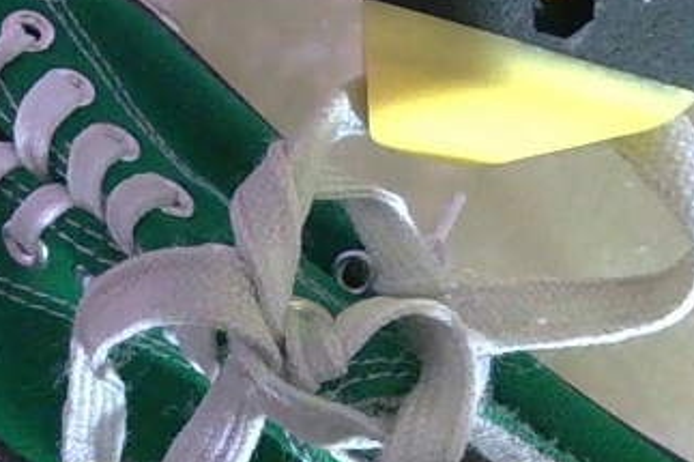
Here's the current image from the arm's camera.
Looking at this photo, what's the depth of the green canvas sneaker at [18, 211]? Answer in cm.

Somewhere near 13.9 cm.

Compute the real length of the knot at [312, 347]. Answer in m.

It measures roughly 0.010 m.

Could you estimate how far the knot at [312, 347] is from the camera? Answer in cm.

I'd estimate 10.1 cm.

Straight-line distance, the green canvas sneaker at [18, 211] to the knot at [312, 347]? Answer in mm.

I'd say 63 mm.

